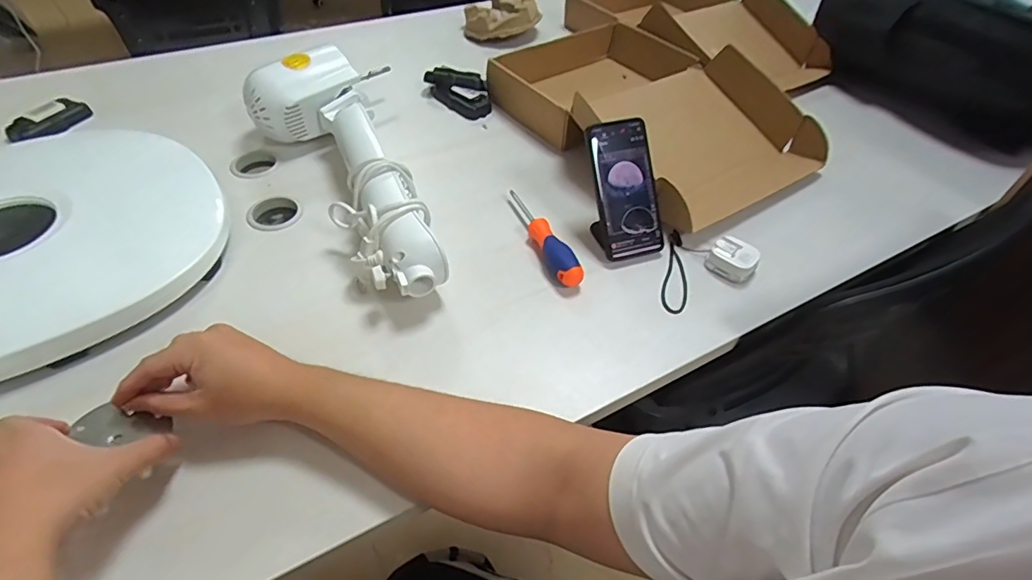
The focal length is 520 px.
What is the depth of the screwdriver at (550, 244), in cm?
65.3
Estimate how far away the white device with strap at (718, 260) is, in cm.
61.9
